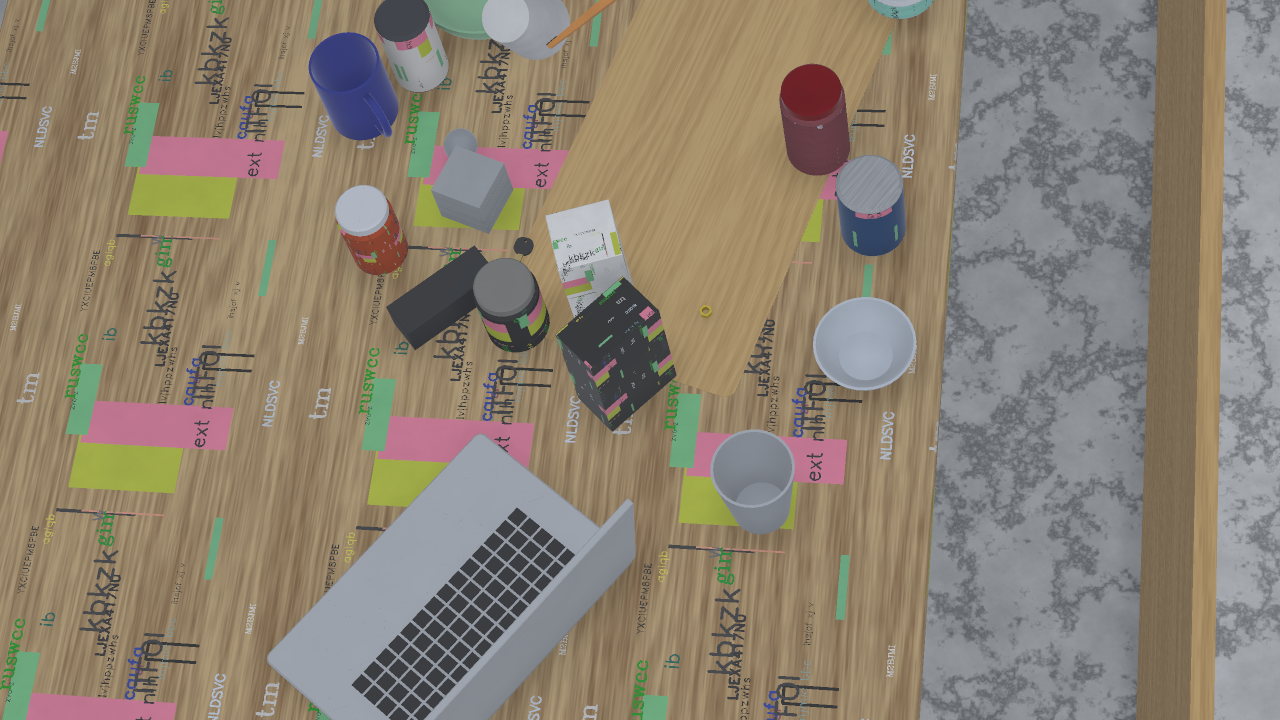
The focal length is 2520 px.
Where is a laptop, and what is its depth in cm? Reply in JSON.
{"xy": [456, 597], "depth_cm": 273.1}
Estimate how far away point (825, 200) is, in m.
2.893
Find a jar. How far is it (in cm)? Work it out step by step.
Position in the image: (814, 119)
Edge pixels: (783, 123), (846, 116)
Apparent size = √((846 − 783)² + (123 − 116)²) = 63 px
Actual size ≈ 7.0 cm
Depth = focal length × actual size / apparent size = 2520 × 7.0 / 63 = 280.0 cm
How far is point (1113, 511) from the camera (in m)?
3.380
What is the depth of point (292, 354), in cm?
289.6
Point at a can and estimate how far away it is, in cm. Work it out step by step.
Position in the image: (871, 205)
Edge pixels: (838, 207), (904, 203)
Apparent size = √((904 − 838)² + (207 − 203)²) = 66 px
Actual size ≈ 7.2 cm
Depth = focal length × actual size / apparent size = 2520 × 7.2 / 66 = 274.9 cm
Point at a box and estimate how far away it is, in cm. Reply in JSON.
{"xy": [617, 353], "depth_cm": 267.2}
